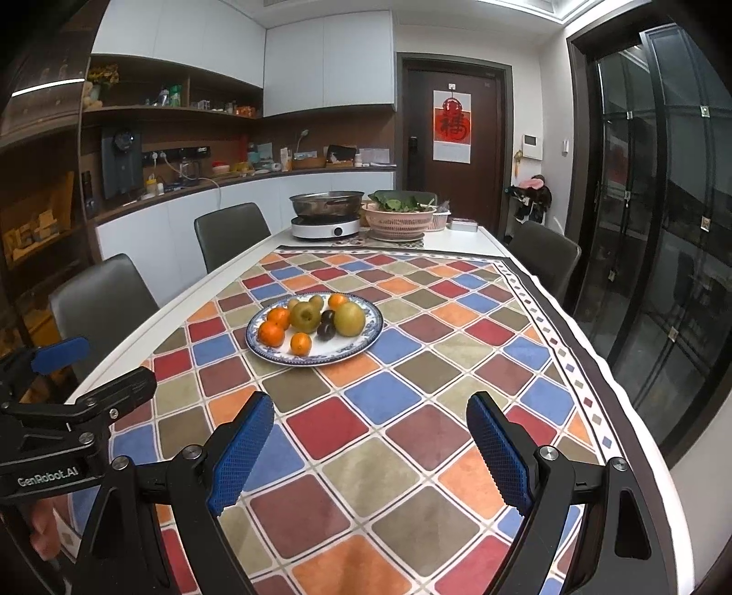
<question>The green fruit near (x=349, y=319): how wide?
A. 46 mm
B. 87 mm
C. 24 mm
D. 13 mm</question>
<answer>A</answer>
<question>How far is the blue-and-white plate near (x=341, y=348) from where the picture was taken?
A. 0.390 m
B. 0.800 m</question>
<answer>A</answer>
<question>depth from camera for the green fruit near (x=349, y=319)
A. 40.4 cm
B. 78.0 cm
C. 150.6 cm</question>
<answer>A</answer>
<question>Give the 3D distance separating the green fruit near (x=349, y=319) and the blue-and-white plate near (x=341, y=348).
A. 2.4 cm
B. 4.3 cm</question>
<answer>B</answer>
